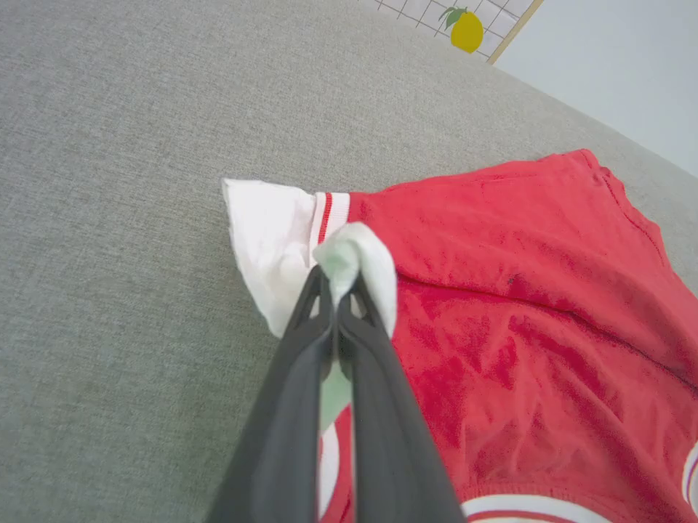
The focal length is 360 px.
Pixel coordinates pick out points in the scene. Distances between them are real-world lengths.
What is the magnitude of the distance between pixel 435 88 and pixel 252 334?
25.9 centimetres

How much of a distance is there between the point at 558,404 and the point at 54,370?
24.2cm

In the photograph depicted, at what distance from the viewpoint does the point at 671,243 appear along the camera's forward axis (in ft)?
1.14

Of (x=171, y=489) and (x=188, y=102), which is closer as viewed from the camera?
(x=171, y=489)

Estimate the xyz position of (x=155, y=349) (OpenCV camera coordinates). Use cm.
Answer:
(-7.9, 3.6, 14.0)

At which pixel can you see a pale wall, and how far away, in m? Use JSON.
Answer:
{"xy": [642, 66], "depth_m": 1.031}

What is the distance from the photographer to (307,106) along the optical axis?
0.23 meters

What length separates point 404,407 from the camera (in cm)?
6.3

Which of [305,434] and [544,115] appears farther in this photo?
[544,115]

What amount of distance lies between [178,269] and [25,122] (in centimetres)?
10.5

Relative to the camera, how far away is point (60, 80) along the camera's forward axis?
0.17 m

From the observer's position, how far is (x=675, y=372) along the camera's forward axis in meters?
0.24

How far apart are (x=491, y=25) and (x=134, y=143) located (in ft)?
2.96

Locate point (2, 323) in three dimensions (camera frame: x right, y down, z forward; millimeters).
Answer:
(-132, 24, 121)

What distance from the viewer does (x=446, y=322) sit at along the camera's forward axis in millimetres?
184

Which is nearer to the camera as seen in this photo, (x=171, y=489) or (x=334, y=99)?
(x=171, y=489)

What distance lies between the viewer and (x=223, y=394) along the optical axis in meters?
0.14

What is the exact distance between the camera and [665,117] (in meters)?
1.17
